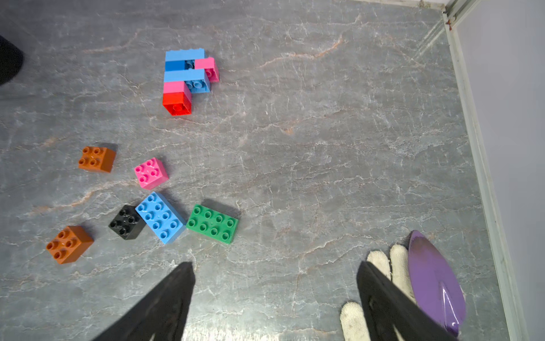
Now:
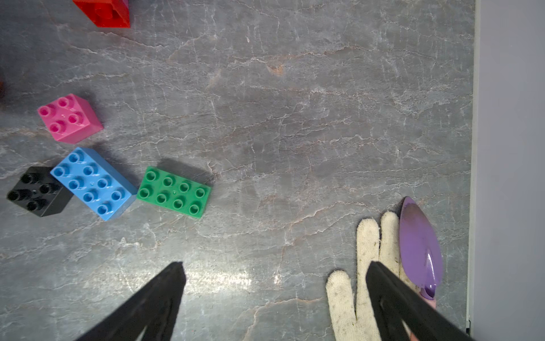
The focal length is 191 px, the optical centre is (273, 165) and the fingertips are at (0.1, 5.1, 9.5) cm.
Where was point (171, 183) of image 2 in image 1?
[210, 216]
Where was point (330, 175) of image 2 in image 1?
[336, 210]
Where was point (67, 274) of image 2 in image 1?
[132, 287]
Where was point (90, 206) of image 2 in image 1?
[155, 232]
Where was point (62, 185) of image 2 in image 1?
[141, 217]
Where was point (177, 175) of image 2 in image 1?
[214, 210]
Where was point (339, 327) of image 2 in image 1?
out of view
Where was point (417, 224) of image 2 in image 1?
[427, 256]
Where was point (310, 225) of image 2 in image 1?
[321, 255]
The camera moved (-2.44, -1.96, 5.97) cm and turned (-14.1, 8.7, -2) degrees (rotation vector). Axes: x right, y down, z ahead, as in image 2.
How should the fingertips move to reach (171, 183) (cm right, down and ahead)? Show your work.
Match in image 1: (210, 216)
Lens distortion: small, but non-square pixels can throw off triangulation
Estimated depth ≈ 18.7 cm
Right of the camera ≈ -10.0 cm
Down from the camera ≈ 1.6 cm
From the fingertips = (right, down, depth) - fingertips = (-10.0, 1.6, 18.7) - (0.1, 5.1, 9.5) = (-10.1, -3.5, 9.2) cm
Between the fingers? no
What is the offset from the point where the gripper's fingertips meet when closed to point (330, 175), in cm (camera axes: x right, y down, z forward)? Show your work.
Match in image 1: (336, 210)
Lens distortion: small
Corrected for the turn = (336, 210) rotated by (14.1, -8.7, 2) degrees = (303, 163)
Shift in x = 303 - 330 = -27 px
Pixels from centre = 303 - 273 = 30 px
Depth = (focal length * move right - pixels from centre * move ahead) / shift = (191 * (-2.44) - 30 * 5.97) / (-27) = (-466.04 - 179.1) / (-27) = -645.14 / (-27) = 23.9 cm
Right of the camera ≈ 7.0 cm
Down from the camera ≈ 1.1 cm
From the fingertips = (right, down, depth) - fingertips = (7.0, 1.1, 23.9) - (0.1, 5.1, 9.5) = (6.9, -4.0, 14.4) cm
Between the fingers? no
